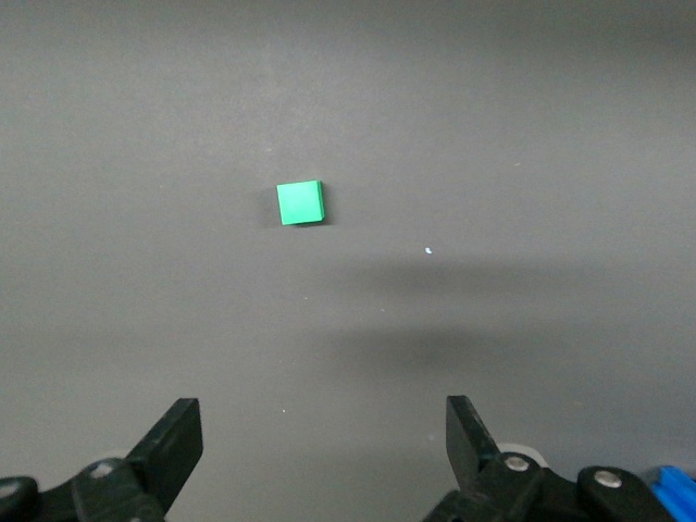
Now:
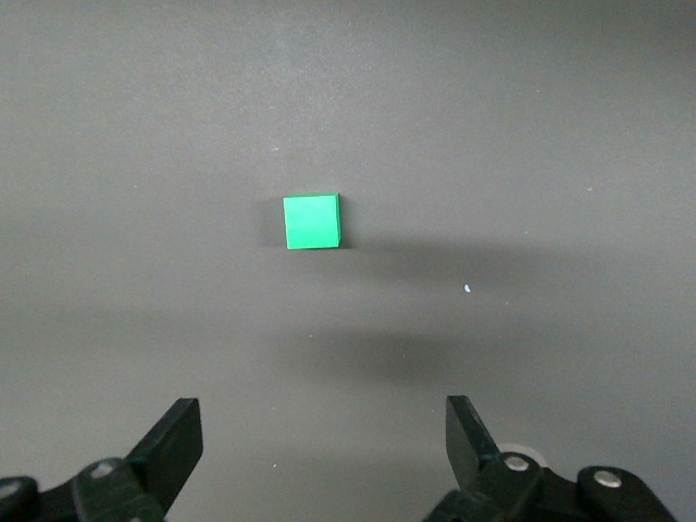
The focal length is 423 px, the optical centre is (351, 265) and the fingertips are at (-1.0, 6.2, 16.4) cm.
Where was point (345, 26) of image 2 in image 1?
[316, 52]
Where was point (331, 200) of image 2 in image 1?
[314, 184]
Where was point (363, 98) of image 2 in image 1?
[334, 106]
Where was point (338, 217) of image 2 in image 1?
[321, 197]
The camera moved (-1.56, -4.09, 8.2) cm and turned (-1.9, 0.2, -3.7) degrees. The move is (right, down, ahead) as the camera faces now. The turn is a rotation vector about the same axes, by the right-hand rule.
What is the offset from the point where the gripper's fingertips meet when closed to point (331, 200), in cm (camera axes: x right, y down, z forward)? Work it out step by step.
Match in image 1: (314, 184)
Lens distortion: small
Without the rotation = (314, 184) rotated by (1.9, -0.2, 3.7) degrees = (318, 167)
Disparity in y = 167 - 200 = -33 px
Pixels from centre = 167 - 265 = -98 px
Depth = (focal length * move down - pixels from centre * move ahead) / disparity = (423 * (-4.09) - (-98) * 8.2) / (-33) = (-1730.07 - (-803.6)) / (-33) = -926.47 / (-33) = 28.1 cm
Right of the camera = (x - centre x) * depth / focal length = (331 - 351) * 28.1 / 423 = -1.3 cm
Down from the camera = (y - centre y) * depth / focal length = (200 - 265) * 28.1 / 423 = -4.3 cm
From the fingertips = (right, down, depth) - fingertips = (-1.3, -4.3, 28.1) - (-1.0, 6.2, 16.4) = (-0.3, -10.5, 11.7) cm
If I closed now, would that point be between the fingertips? no
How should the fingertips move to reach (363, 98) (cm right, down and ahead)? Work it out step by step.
Match in image 1: (334, 106)
Lens distortion: small
Without the rotation = (334, 106) rotated by (1.9, -0.2, 3.7) degrees = (343, 89)
Disparity in x = 343 - 363 = -20 px
Pixels from centre = 343 - 351 = -8 px
Depth = (focal length * move right - pixels from centre * move ahead) / disparity = (423 * (-1.56) - (-8) * 8.2) / (-20) = (-659.88 - (-65.6)) / (-20) = -594.28 / (-20) = 29.7 cm
Right of the camera = (x - centre x) * depth / focal length = (363 - 351) * 29.7 / 423 = 0.8 cm
Down from the camera = (y - centre y) * depth / focal length = (98 - 265) * 29.7 / 423 = -11.7 cm
From the fingertips = (right, down, depth) - fingertips = (0.8, -11.7, 29.7) - (-1.0, 6.2, 16.4) = (1.8, -17.9, 13.3) cm
If I closed now, would that point be between the fingertips? no
